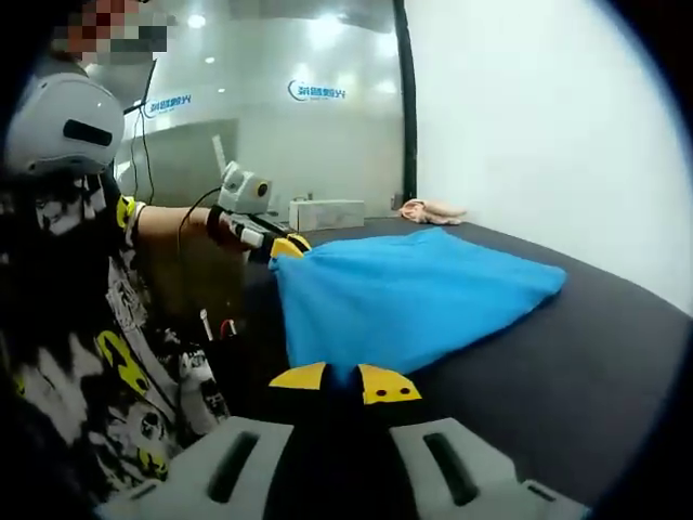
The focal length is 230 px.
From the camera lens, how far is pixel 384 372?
9.5 centimetres

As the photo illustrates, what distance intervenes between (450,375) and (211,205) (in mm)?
923

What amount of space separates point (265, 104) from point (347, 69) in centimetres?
39.4

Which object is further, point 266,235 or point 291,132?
point 291,132

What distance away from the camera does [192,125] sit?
2.086ft

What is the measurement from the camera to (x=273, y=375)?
12.5 centimetres

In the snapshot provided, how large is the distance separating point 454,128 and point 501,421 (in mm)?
913

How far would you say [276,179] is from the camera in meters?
0.838

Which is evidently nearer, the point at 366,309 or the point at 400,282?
the point at 366,309

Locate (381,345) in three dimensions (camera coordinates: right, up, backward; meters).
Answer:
(0.023, -0.054, -0.135)

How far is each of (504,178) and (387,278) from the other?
628mm

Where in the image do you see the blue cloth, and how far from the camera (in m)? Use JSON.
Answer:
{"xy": [412, 298], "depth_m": 0.175}

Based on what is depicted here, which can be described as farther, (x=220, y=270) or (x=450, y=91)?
(x=220, y=270)

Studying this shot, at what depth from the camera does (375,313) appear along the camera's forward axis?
0.529ft

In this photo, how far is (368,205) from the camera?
100.1cm

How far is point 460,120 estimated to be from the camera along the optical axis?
653mm

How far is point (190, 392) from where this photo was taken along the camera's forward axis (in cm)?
23.3

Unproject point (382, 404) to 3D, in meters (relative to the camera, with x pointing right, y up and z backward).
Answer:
(0.014, -0.053, -0.070)
